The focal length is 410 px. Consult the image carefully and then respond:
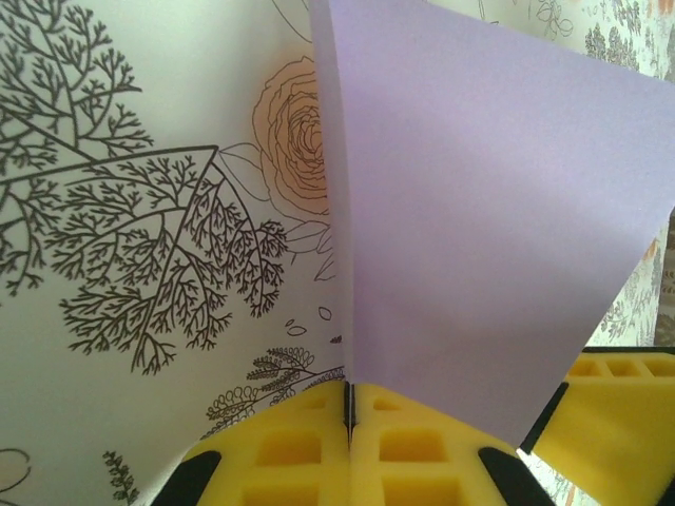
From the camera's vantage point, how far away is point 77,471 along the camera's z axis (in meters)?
0.074

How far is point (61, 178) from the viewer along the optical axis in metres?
0.068

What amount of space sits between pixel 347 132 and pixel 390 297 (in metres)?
0.045

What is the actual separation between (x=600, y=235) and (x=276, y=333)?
9.3cm

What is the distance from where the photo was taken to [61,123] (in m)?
0.068

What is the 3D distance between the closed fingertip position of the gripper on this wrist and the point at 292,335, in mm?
23

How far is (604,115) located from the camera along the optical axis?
0.361 feet

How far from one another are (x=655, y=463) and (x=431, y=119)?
123 mm

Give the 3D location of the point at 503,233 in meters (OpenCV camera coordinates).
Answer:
(0.044, -0.005, 0.112)

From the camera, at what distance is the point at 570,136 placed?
10.9 cm

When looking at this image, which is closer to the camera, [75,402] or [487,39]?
[75,402]

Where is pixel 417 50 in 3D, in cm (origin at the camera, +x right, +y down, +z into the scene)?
(2.0, -5.2, 10.5)

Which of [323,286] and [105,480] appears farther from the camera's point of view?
[323,286]

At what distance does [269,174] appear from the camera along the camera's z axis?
3.82 inches

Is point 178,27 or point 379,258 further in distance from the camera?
point 379,258

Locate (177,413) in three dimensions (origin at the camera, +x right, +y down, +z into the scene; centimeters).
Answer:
(-3.5, 3.4, 8.7)

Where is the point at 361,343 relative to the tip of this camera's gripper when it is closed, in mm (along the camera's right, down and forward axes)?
(4, -10, 18)

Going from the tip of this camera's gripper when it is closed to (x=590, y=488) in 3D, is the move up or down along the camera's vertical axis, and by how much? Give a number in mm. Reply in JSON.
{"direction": "down", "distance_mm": 42}

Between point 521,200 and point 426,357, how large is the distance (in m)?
0.050

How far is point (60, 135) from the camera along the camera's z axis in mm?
68

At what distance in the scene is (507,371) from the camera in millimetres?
119

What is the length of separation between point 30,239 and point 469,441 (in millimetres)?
78

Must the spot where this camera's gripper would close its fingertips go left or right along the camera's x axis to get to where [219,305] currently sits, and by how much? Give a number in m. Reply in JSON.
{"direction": "left", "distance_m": 0.029}

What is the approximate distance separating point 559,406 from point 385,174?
9.1 centimetres

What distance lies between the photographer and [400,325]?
0.369ft
